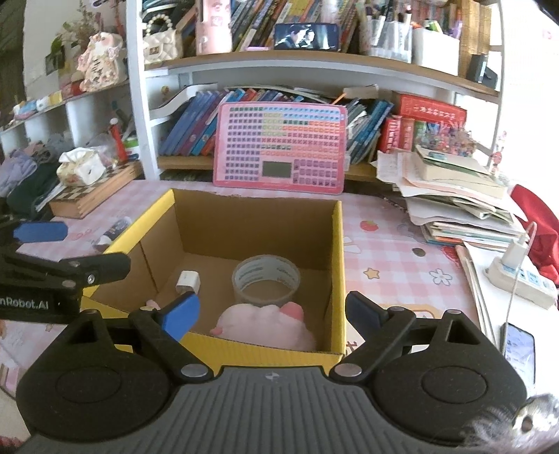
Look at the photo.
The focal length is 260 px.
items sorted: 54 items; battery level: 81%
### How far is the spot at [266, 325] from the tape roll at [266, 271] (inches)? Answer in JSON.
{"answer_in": 5}

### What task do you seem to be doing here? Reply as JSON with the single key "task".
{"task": "placing items into or taking them out of an open box on a table"}

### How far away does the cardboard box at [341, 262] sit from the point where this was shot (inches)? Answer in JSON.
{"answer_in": 9}

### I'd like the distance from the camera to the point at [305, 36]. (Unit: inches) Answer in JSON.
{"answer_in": 18}

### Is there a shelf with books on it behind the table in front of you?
Yes, there is.

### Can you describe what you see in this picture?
Black gripper parts are in front of an open box with yellow edges holding a few items, on a cluttered table with a pink patterned cover and shelves of books behind it.

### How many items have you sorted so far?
54 items

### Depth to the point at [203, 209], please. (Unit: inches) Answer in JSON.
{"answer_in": 14}

